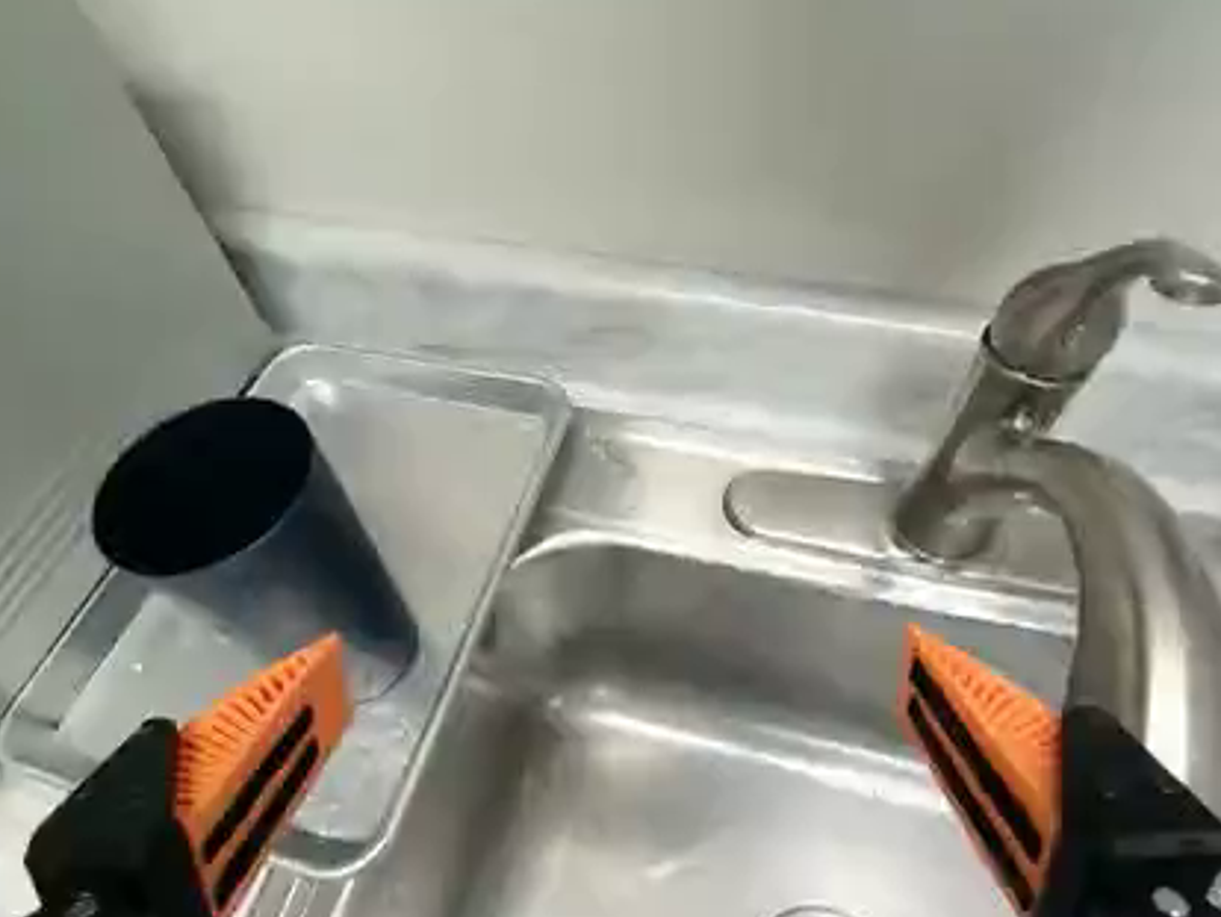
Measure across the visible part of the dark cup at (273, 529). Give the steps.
Physical span ≈ 14.4 cm
Edges: (133, 446), (404, 608)
Span in the image = √((404 - 133)² + (608 - 446)²) = 316 px
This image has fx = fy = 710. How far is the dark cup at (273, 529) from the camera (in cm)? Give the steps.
Depth = focal length · physical span / span in the image = 710 · 14.4 / 316 = 32.4 cm
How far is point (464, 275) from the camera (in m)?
0.478
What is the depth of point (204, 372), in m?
0.467
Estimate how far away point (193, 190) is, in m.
0.512
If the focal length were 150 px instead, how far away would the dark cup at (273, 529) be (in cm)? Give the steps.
Depth = focal length · physical span / span in the image = 150 · 14.4 / 316 = 6.8 cm
